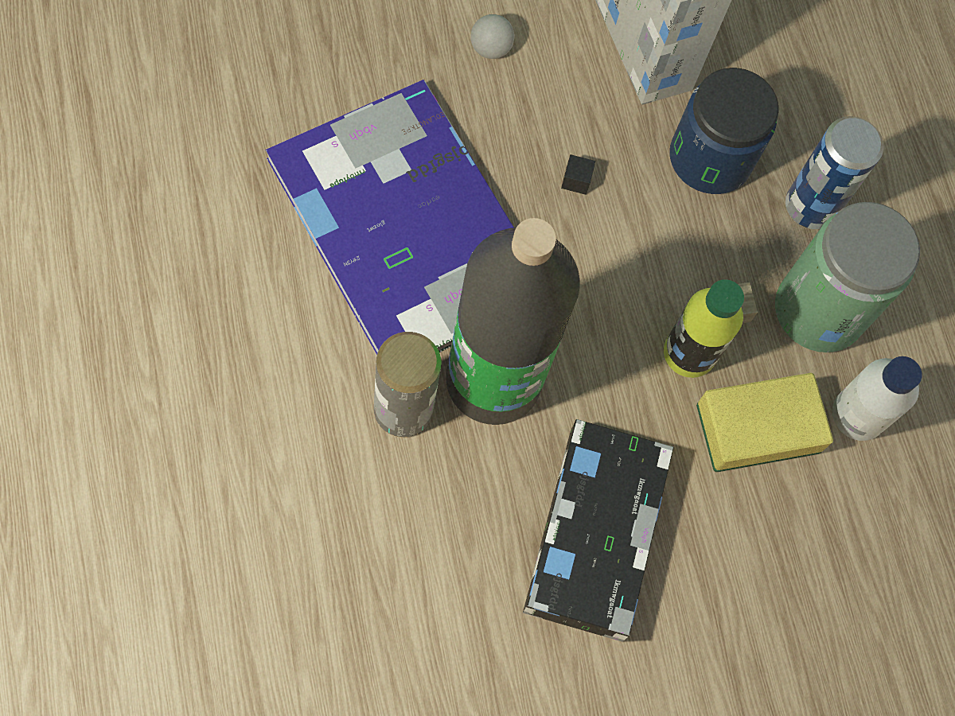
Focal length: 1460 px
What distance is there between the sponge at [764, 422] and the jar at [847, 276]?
0.16 m.

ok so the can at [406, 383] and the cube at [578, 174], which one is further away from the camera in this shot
The cube.

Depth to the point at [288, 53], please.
1.42 m.

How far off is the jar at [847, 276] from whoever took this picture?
1.22 m.

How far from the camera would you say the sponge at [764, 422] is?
1.29 m.

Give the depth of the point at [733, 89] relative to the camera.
1.32 m.

